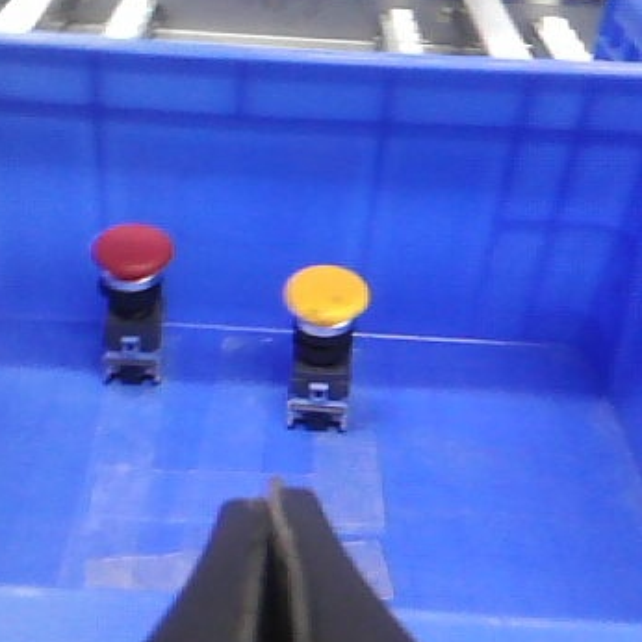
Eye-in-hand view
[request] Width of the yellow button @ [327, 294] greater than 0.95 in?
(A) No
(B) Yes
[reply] B
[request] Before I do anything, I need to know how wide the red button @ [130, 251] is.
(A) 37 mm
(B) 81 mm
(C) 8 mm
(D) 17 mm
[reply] A
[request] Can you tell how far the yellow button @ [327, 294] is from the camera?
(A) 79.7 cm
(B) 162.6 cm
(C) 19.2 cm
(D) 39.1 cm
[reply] D
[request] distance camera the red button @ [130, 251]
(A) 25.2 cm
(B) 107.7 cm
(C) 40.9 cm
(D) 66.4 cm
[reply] C
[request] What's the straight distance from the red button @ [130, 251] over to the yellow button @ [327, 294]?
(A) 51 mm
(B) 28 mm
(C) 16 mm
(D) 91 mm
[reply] D
